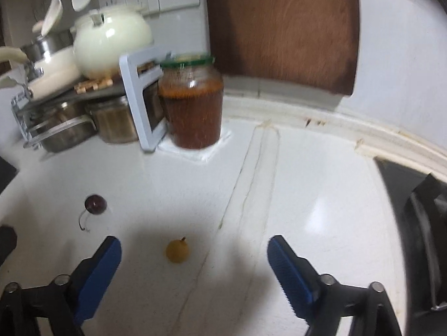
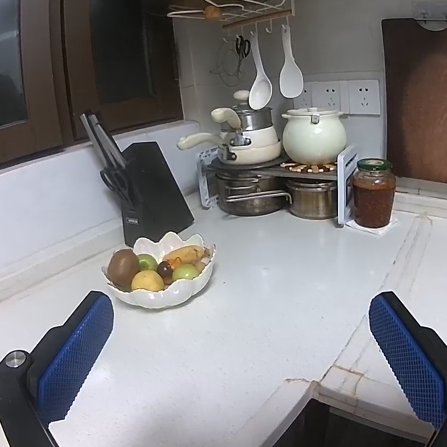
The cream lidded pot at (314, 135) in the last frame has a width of 0.155 m.
